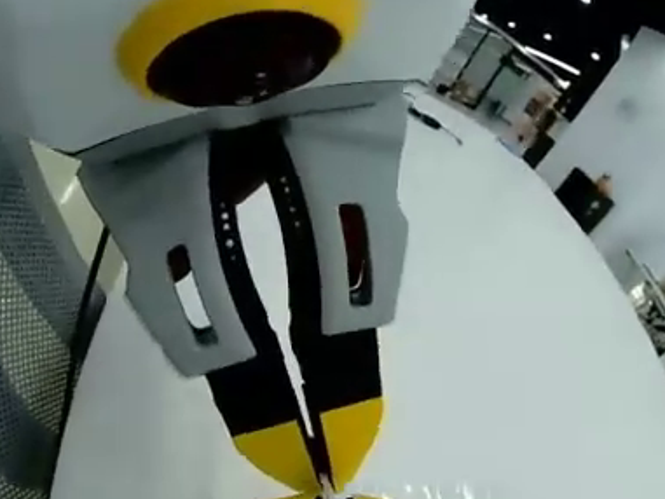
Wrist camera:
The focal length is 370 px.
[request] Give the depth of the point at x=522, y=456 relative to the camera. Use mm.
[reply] 267 millimeters
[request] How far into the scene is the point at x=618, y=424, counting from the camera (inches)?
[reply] 15.0 inches
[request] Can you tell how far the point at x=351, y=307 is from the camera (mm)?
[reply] 101 millimeters
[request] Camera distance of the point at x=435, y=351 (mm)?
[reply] 318 millimeters
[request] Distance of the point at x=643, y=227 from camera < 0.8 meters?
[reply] No
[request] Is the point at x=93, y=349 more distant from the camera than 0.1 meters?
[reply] Yes
